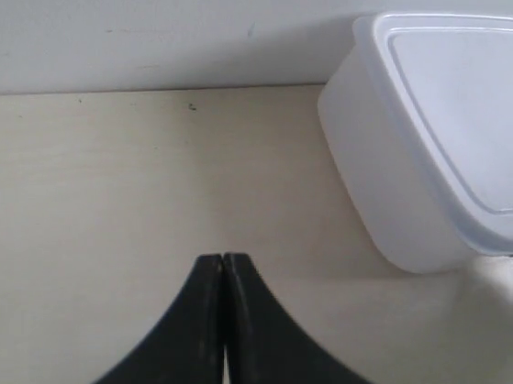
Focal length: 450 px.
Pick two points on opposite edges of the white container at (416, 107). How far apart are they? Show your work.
Real size: about 14.0 cm
Opposite edges: (415, 15), (415, 271)
Apparent size = 271 - 15 = 256 px
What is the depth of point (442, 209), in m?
0.20
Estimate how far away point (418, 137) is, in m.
0.21
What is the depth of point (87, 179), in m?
0.21
